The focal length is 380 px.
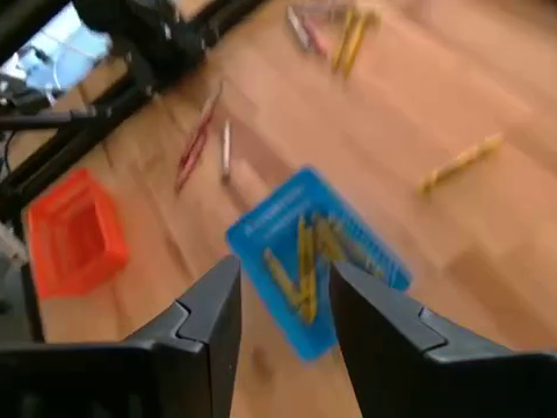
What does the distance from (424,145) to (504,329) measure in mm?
193

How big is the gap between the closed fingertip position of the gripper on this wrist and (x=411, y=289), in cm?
28.4

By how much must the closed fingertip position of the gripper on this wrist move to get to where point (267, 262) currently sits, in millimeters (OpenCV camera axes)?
(-17, 40, 304)

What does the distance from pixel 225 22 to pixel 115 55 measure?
0.781ft

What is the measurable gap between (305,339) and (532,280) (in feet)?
0.67

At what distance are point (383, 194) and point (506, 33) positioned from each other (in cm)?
22.8

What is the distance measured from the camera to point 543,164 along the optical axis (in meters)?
0.36

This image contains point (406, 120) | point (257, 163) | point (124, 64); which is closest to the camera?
point (406, 120)

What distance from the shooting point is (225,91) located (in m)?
0.55

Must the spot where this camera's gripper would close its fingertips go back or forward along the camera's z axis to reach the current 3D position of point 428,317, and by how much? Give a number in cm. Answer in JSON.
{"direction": "back", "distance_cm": 3.6}

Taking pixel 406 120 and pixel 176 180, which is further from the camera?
pixel 176 180

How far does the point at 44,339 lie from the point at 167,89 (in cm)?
40.8

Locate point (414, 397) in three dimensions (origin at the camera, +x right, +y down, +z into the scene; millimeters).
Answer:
(23, 31, 63)

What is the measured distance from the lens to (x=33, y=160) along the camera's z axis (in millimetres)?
621

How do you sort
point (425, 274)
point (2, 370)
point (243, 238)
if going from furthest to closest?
point (243, 238) → point (425, 274) → point (2, 370)

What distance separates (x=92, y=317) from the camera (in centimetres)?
47.8

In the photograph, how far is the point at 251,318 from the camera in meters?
0.40

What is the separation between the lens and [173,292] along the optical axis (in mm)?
450

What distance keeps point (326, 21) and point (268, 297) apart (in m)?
0.40

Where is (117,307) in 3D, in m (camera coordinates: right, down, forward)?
(-0.206, 0.125, 0.470)

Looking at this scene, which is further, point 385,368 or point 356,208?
point 356,208

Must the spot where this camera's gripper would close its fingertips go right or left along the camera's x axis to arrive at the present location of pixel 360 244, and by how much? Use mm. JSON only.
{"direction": "right", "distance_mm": 76}

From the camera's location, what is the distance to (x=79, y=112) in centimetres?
56.1

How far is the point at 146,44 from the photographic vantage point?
54.5 centimetres

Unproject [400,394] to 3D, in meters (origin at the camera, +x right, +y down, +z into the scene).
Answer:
(0.022, 0.033, 0.068)

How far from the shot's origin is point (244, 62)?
559 millimetres

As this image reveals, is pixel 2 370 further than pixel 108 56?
No
